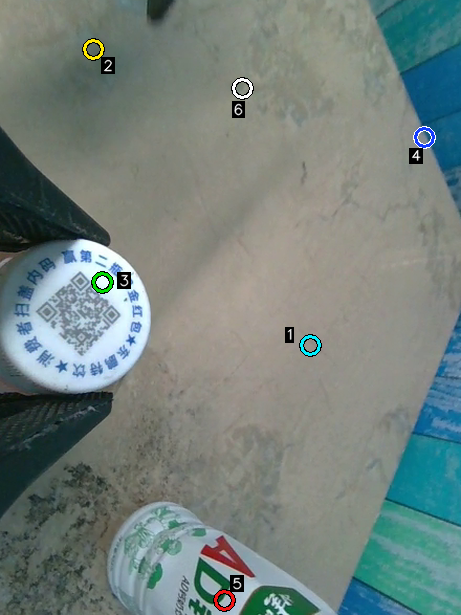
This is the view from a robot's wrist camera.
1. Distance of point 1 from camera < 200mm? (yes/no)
No
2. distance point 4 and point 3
615mm
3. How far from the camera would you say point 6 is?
364mm
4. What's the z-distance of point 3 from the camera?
79mm
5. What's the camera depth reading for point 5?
186mm
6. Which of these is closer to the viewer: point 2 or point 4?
Point 2
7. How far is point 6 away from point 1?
243mm
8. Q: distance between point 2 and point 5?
339mm
